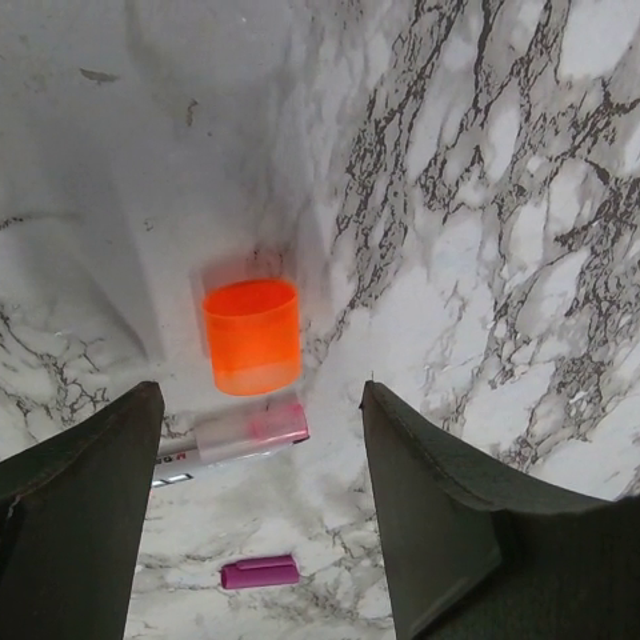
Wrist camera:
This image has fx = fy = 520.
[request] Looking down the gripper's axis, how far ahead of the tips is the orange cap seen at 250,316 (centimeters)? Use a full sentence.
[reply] Along the tool axis, the orange cap seen at 250,316 sits beyond the tool tip by 0.9 centimeters.
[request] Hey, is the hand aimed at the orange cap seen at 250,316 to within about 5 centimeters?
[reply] Yes.
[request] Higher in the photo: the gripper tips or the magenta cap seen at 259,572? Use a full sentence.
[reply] In the photo, the gripper tips appear higher than the magenta cap seen at 259,572.
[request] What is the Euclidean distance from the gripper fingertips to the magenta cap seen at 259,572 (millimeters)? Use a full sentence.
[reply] The separation between the fingertips and the magenta cap seen at 259,572 measures 161 millimeters.
